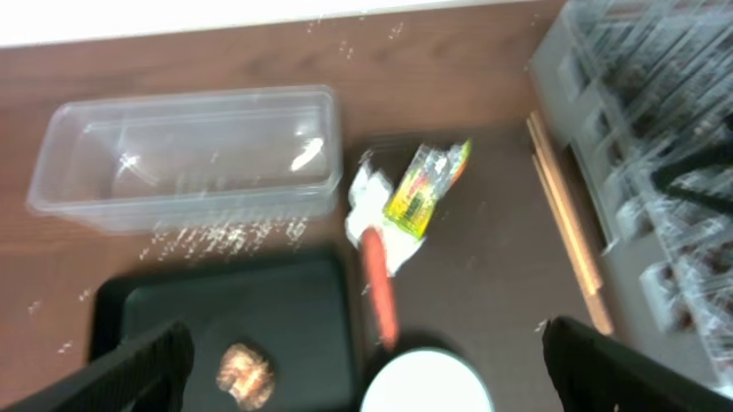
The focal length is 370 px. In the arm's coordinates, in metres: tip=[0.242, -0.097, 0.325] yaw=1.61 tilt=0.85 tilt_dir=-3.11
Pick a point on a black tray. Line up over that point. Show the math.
Black tray: pixel (266, 302)
Going straight down, the gripper lands at: (363, 355)
Error right in the picture ≈ -0.112 m
Error up in the picture ≈ 0.055 m
Picture right, in the arm's axes = (cos(yaw), sin(yaw)) = (cos(1.61), sin(1.61)) = (-0.039, 0.999)
Picture up, in the arm's axes = (-sin(yaw), cos(yaw)) = (-0.999, -0.039)
Move = error right * picture right + error up * picture up = -0.112 * (-0.039, 0.999) + 0.055 * (-0.999, -0.039) = (-0.051, -0.114) m
New position = tip + move = (0.242, -0.097) + (-0.051, -0.114) = (0.191, -0.211) m
Distance to move = sqrt((-0.051)^2 + (-0.114)^2) = 0.125 m
Lined up before moving (within 0.02 m)? 0.125 >= 0.02, so no
